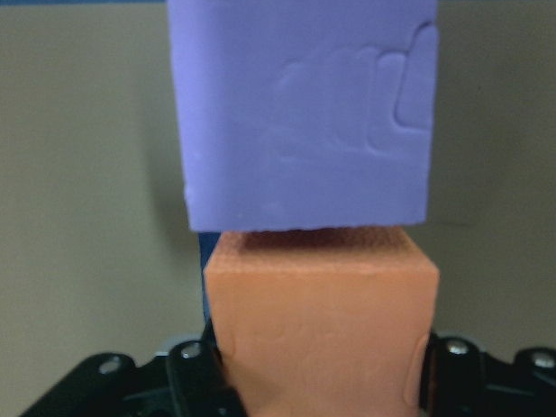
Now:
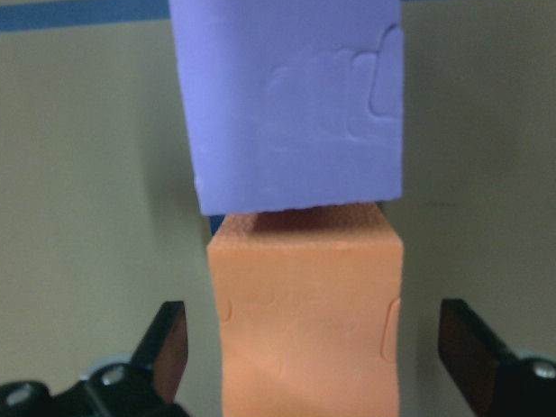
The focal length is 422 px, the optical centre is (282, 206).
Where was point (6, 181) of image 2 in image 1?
out of view
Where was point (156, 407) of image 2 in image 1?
on the gripper
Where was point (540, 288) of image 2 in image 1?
out of view
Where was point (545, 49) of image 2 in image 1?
out of view
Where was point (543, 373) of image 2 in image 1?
on the gripper
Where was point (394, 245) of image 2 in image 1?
moved
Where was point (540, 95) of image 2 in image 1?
out of view
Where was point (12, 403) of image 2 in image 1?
on the gripper
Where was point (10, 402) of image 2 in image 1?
on the gripper
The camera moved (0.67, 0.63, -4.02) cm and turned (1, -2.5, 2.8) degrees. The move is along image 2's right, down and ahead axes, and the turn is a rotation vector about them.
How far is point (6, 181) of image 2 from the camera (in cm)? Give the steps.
Match in image 1: out of view, so can't triangulate
Depth by eye ≈ 21.1 cm
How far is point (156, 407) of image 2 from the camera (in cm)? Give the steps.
Match in image 1: it moves with the camera, so can't triangulate
Depth by eye ≈ 8.1 cm
